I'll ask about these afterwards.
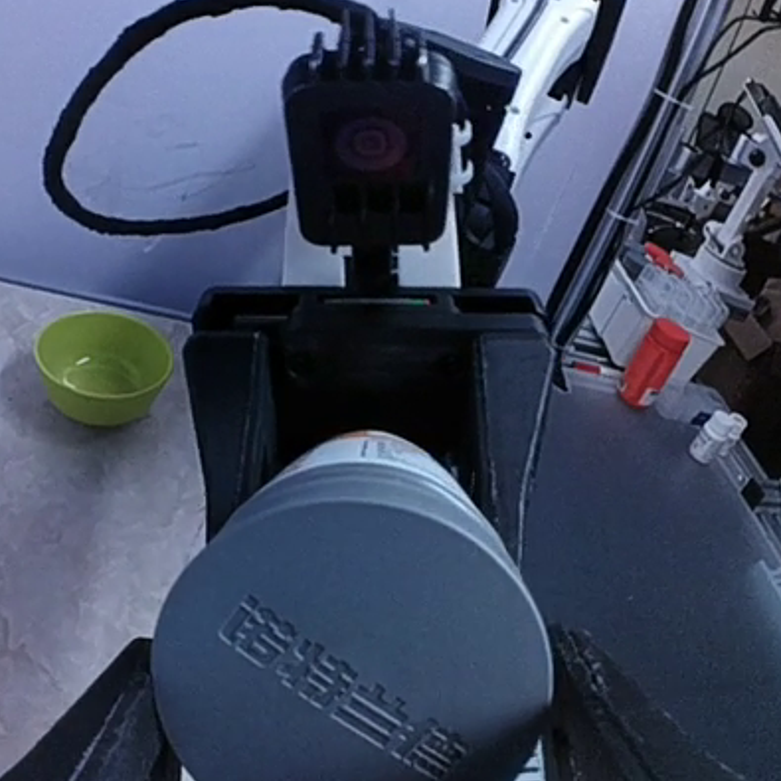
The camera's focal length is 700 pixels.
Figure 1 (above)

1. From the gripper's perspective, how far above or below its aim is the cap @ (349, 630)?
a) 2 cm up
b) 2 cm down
a
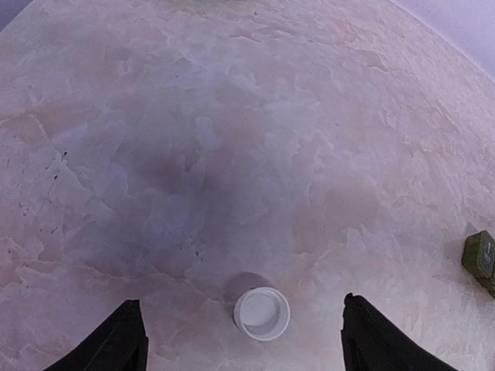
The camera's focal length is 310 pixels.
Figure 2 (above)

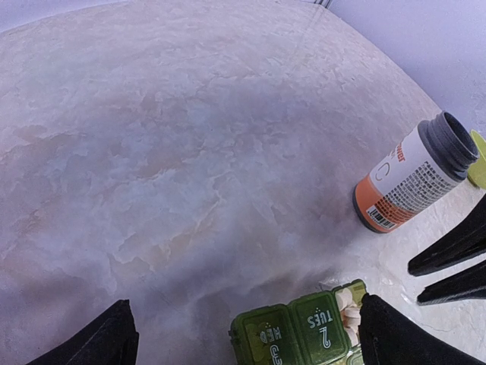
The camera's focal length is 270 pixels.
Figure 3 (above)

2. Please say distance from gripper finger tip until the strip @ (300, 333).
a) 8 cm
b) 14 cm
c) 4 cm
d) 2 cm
c
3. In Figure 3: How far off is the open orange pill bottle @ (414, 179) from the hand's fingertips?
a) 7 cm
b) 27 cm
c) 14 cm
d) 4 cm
c
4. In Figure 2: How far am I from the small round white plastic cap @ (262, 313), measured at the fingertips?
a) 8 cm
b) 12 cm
a
